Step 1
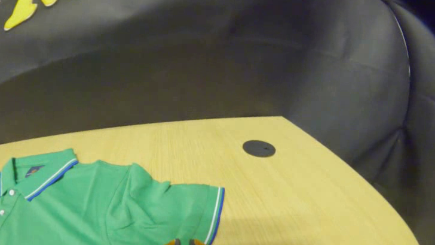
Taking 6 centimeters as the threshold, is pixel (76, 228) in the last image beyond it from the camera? Yes.
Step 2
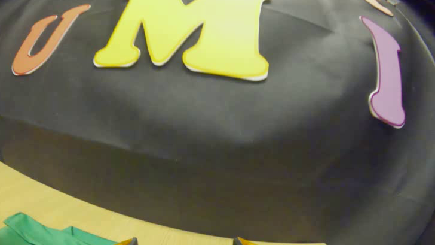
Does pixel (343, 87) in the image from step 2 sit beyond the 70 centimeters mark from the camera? No.
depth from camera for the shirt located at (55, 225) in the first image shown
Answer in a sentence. The scene depth at the shirt located at (55, 225) in the first image shown is 11.4 centimeters.
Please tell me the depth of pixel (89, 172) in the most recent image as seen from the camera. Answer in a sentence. Pixel (89, 172) in the most recent image is at a depth of 31.7 centimeters.
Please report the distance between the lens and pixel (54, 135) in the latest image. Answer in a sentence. Looking through the camera, pixel (54, 135) in the latest image is about 30.9 centimeters away.
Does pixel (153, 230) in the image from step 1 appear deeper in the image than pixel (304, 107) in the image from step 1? No.
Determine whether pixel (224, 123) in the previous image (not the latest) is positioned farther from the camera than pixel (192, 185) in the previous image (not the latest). Yes.
